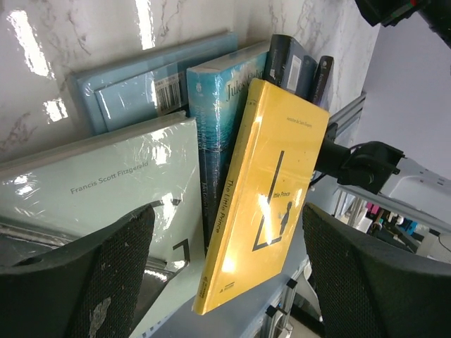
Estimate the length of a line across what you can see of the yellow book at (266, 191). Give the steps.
Real size: about 21.2 cm
Edge pixels: (240, 293), (291, 94)
Apparent size = sqrt((291 - 240)^2 + (293 - 94)^2) = 205 px
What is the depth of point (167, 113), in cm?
21.8
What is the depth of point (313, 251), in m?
0.122
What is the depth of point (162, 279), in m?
0.231
